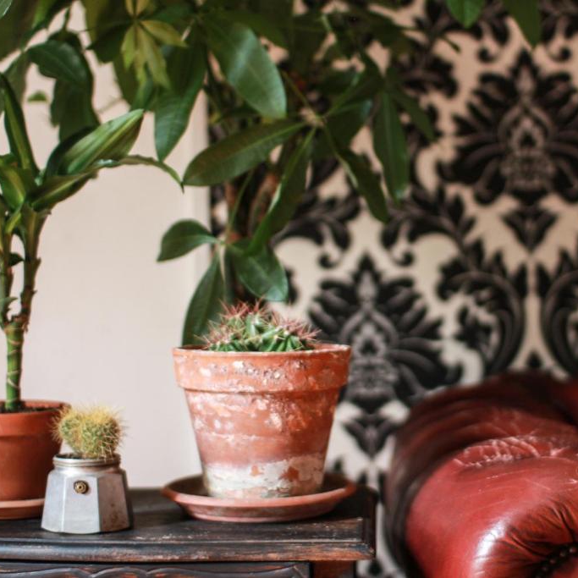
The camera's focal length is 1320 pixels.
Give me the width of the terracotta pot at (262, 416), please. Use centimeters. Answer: roughly 15.1 cm
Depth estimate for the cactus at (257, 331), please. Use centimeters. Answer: I'd estimate 126.2 cm.
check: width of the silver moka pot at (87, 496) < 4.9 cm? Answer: no
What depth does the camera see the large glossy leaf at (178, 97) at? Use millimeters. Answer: That's 1313 mm.
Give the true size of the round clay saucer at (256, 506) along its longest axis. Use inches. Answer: close to 7.1 in
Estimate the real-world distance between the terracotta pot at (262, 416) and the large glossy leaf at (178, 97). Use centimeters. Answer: Roughly 33.2 cm.
